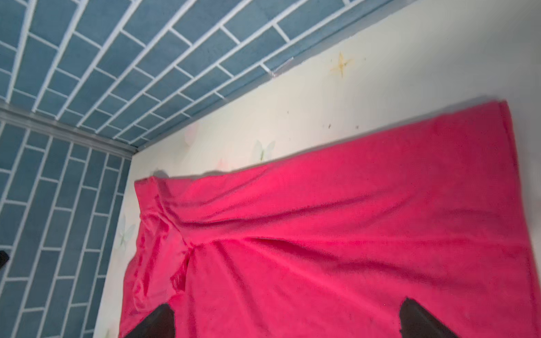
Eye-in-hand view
Prompt: Along the viewing direction, how far away is the spot at <360, 282>? Give it in millimetres. Answer in a sentence.
Response: From the lens, the spot at <360, 282> is about 198 mm away.

Prompt: The spot at <40, 205> — depth? Give it in millimetres. Answer in a sentence.
Response: The estimated depth of the spot at <40, 205> from the camera is 590 mm.

Prompt: between the spot at <507, 15> and the spot at <478, 266> which is further from camera
Answer in a sentence.
Response: Of the spot at <507, 15> and the spot at <478, 266>, the more distant from the viewpoint is the spot at <507, 15>.

Prompt: Identify whichever of the spot at <338, 96> and the spot at <129, 305> lies farther from the camera. Answer in a sentence.
Response: Looking at the spot at <338, 96> and the spot at <129, 305>, the one further back is the spot at <129, 305>.

Prompt: Tell me the distance from the camera to the spot at <112, 102>. Give it in millimetres. Answer in a sentence.
Response: In camera coordinates, the spot at <112, 102> has a depth of 538 mm.

Prompt: Please give distance of the spot at <129, 305> from the spot at <338, 96>. Give it in millimetres. Answer in a sentence.
Response: The spot at <338, 96> lies at a distance from the spot at <129, 305> of about 526 mm.

